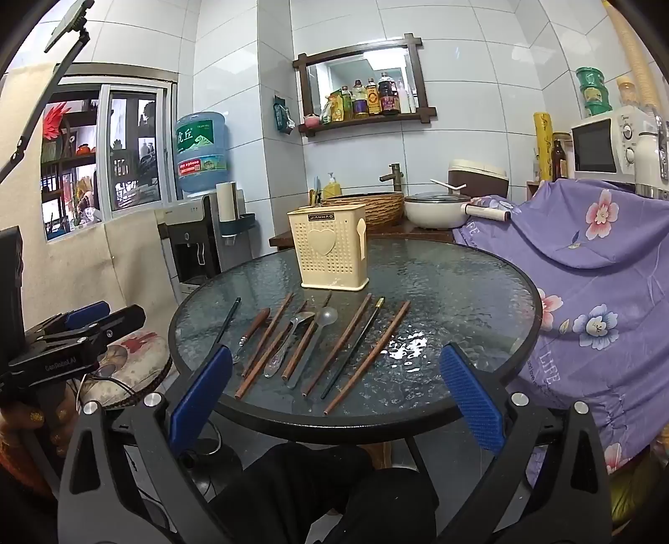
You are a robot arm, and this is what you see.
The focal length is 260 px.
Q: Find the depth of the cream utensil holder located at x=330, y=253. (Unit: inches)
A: 19.1 inches
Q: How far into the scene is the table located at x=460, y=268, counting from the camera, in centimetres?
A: 54.2 centimetres
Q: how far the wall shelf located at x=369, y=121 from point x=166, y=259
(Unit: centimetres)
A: 129.1 centimetres
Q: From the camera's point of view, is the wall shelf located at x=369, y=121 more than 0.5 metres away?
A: Yes
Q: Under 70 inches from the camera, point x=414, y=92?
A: Yes
